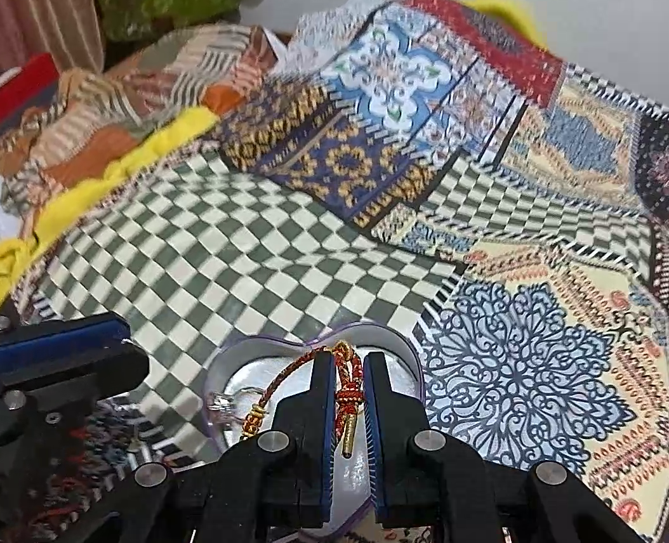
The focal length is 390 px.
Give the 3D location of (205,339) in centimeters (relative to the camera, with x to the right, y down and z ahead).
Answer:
(-7.5, 3.9, 21.7)

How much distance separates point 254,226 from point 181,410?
0.421ft

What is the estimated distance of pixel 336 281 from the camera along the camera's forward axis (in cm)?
23.6

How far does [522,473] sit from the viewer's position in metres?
0.068

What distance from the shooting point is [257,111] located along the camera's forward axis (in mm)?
391

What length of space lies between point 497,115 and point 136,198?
0.383 metres

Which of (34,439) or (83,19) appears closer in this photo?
(34,439)

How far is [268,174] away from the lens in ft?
1.035

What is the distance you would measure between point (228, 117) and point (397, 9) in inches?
9.90

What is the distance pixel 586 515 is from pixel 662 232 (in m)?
0.362

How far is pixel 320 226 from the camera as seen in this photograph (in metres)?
0.277

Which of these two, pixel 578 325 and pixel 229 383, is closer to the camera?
pixel 229 383

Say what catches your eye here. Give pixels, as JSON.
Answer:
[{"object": "silver stone ring", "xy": [220, 401]}, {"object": "red-and-gold thread bracelet", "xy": [348, 395]}]

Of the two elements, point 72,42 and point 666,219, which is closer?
point 666,219

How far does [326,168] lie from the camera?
1.102 feet

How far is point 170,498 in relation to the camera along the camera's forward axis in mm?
62

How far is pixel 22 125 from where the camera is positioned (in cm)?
60.3

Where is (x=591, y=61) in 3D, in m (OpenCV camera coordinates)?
(0.785, -0.641, 0.882)
